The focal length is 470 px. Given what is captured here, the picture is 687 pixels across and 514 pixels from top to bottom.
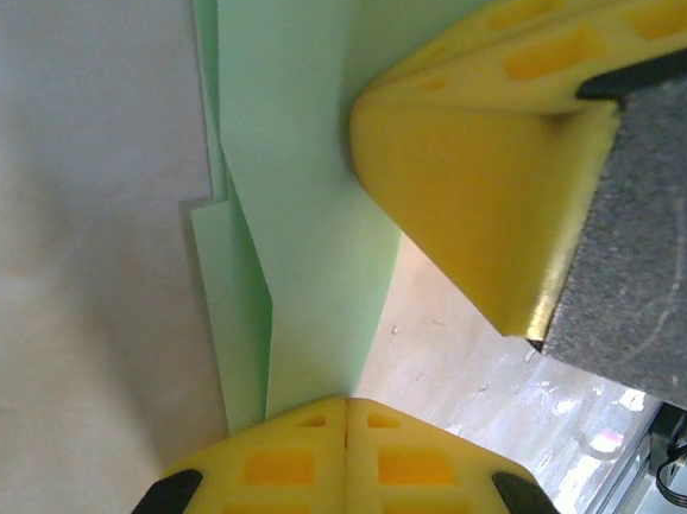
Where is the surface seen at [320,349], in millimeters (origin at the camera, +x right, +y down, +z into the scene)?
(-4, 17, 86)

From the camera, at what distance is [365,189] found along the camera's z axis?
0.076 m

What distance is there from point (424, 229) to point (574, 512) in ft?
0.715

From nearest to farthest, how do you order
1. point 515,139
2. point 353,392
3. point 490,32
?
point 515,139, point 490,32, point 353,392

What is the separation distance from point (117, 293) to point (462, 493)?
52 mm

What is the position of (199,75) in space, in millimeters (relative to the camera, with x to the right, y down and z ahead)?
(-19, -23, 59)

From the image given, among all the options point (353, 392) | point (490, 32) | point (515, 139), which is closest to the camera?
point (515, 139)

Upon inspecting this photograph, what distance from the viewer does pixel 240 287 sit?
7.2 centimetres

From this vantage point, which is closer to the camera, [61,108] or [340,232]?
[61,108]

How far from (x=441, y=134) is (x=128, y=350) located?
5.0cm

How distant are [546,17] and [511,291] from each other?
3.7 centimetres

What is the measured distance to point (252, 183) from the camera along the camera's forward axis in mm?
67

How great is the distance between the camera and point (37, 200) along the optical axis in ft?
0.171

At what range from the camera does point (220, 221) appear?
0.067 meters

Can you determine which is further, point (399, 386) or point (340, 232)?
point (399, 386)

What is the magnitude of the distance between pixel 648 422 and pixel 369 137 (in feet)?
0.917

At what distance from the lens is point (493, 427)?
0.460 feet

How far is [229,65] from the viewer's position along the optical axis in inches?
2.39

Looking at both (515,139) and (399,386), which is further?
(399,386)

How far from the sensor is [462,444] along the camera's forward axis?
0.239ft

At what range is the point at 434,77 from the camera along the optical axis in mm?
62

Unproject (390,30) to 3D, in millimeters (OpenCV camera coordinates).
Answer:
(7, -36, 73)
